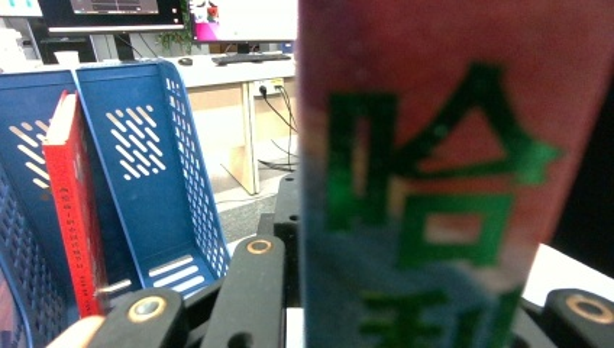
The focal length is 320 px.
Question: What depth does the camera see the point at [178, 51] at? I need it in centimeters. Return JSON.
Answer: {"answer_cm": 351.0}

Question: What depth does the camera see the point at [39, 177] at? I need it in centimeters. Return JSON.
Answer: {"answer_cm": 33.1}

Question: What depth does the camera see the point at [223, 73] at? I need it in centimeters. Return JSON.
Answer: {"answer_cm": 152.3}

Question: What depth does the camera see the point at [161, 123] at? I need it in centimeters. Return JSON.
Answer: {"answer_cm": 38.3}

Question: What depth does the camera see the point at [110, 113] at? I need it in centimeters. Return JSON.
Answer: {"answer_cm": 34.8}

Question: What depth does the camera see the point at [265, 39] at? I need it in centimeters. Return JSON.
Answer: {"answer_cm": 196.5}

